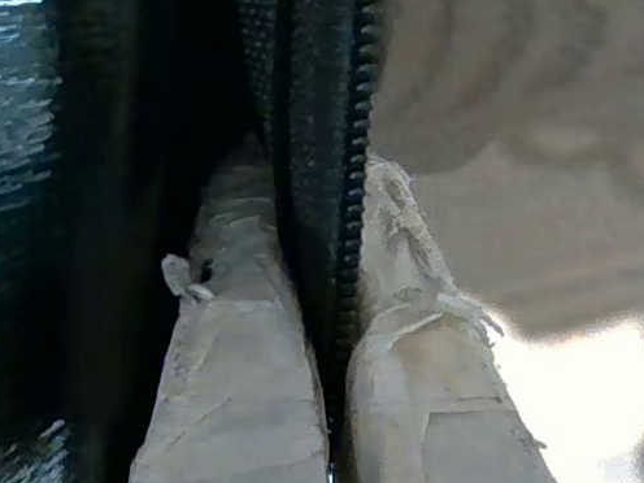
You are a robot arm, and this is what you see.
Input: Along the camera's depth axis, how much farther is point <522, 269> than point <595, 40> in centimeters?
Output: 3.5 centimeters
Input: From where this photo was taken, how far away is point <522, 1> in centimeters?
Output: 22.8 centimeters
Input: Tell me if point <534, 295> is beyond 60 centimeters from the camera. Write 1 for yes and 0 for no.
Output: 0
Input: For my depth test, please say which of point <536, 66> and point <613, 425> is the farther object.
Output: Point <613, 425>
